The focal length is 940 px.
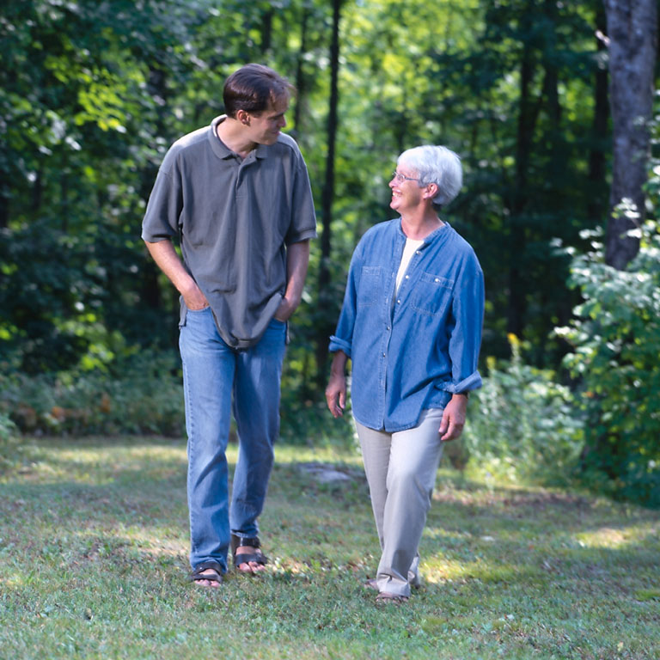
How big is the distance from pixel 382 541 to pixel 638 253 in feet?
18.6

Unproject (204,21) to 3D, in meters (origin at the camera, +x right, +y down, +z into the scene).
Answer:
(-1.73, -4.27, 13.07)

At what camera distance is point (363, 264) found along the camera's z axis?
4539mm

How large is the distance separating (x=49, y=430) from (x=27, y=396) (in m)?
0.49

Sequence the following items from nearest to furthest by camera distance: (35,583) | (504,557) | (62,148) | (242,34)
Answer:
(35,583)
(504,557)
(62,148)
(242,34)

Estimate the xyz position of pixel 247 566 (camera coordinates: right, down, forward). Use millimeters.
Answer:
(-399, 1152, 4590)

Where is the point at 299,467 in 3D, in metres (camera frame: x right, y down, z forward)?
(-0.29, 1.30, 8.95)

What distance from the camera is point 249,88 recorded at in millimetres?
4215

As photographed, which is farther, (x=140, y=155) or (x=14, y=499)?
(x=140, y=155)

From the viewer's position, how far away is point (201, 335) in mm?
4324

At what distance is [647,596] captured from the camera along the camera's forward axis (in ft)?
16.4

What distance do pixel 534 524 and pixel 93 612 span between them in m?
4.37

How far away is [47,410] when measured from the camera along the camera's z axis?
1127cm

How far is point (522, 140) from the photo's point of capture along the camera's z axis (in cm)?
2044

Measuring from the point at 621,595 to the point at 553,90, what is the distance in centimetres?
1736

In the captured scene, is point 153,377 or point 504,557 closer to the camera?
point 504,557

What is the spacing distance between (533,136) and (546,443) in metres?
12.2

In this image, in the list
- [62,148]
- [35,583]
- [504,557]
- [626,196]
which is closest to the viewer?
[35,583]

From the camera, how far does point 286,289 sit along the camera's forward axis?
4.54 m

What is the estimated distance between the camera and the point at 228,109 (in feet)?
14.3

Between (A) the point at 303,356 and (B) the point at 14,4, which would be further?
(A) the point at 303,356

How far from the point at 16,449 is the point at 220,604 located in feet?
19.0

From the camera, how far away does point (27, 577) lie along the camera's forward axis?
4199 millimetres
